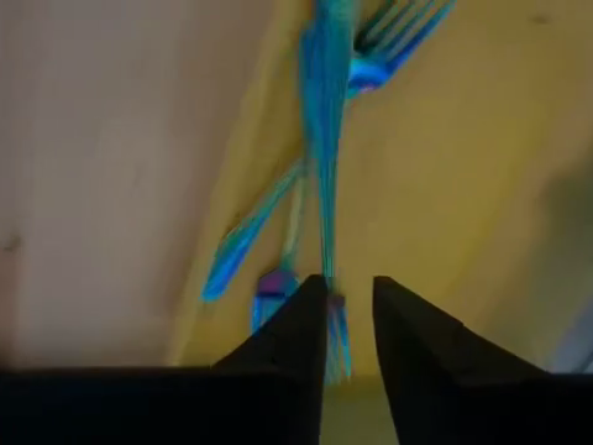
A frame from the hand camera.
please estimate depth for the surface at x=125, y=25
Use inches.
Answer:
Close to 6.2 in.
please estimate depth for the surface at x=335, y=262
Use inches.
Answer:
Close to 9.0 in.
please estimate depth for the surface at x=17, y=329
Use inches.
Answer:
Close to 7.9 in.
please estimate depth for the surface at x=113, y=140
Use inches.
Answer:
Close to 6.9 in.
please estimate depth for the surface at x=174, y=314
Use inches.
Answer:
Close to 8.7 in.
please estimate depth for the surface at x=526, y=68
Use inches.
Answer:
Close to 8.1 in.
